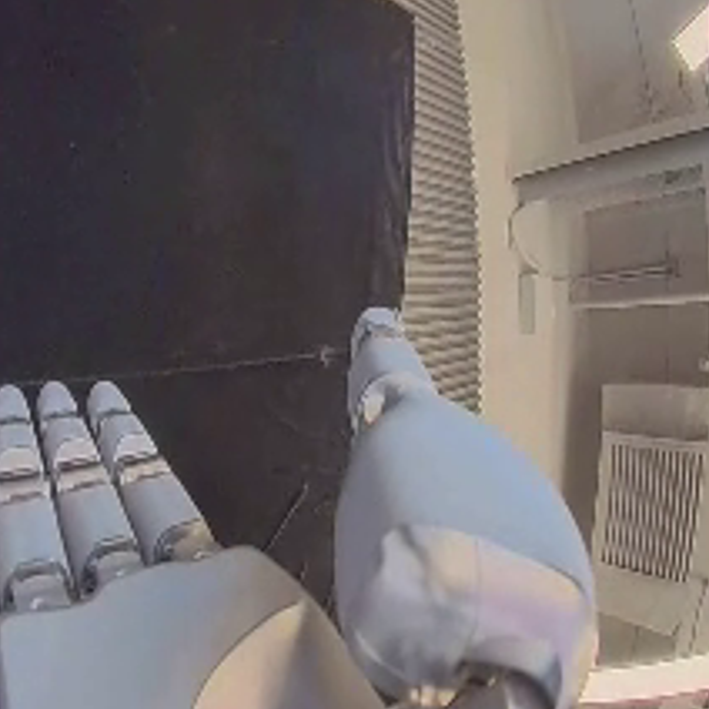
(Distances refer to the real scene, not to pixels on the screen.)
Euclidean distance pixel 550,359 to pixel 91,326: 1.81 m
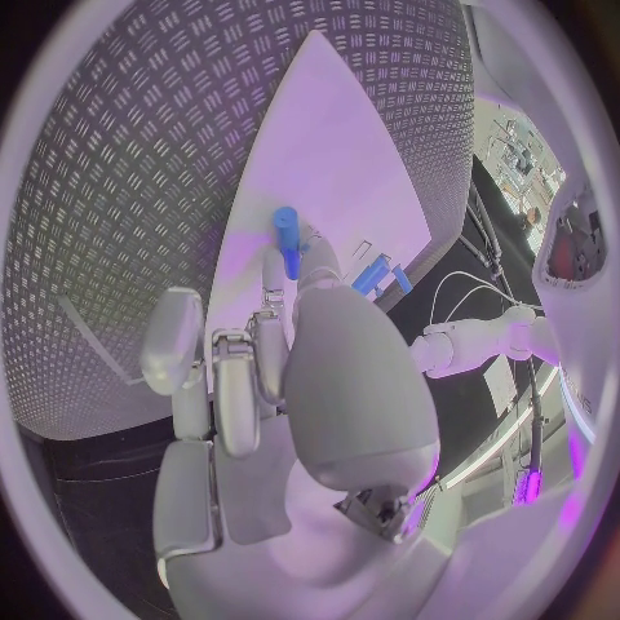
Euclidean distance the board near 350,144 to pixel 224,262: 0.10 m
